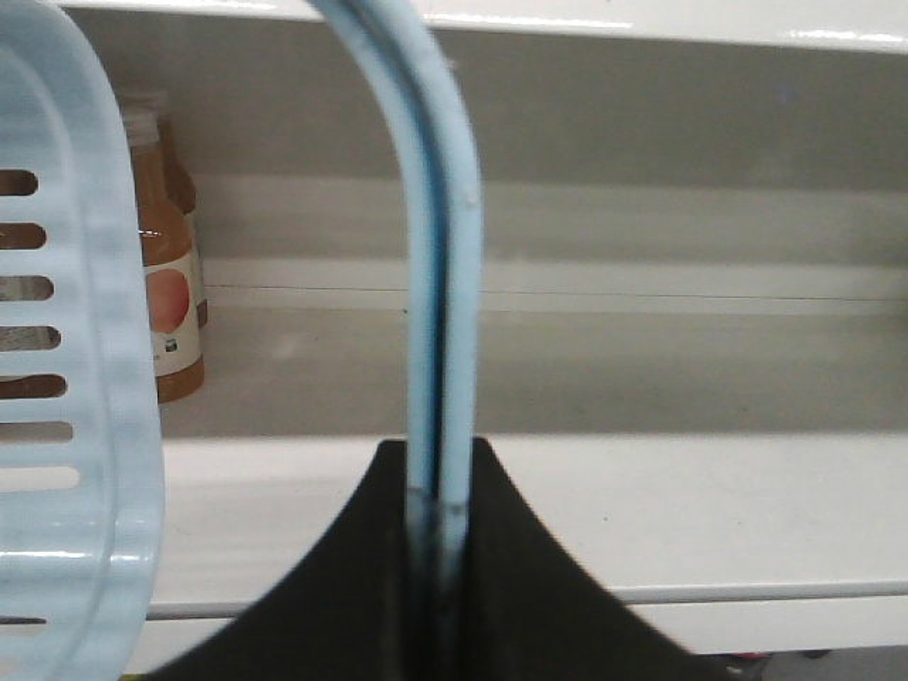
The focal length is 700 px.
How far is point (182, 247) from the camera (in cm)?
52.5
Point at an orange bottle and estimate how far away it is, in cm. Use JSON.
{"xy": [162, 223], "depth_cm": 51.2}
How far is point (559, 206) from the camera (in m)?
0.63
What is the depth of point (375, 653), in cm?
6.1
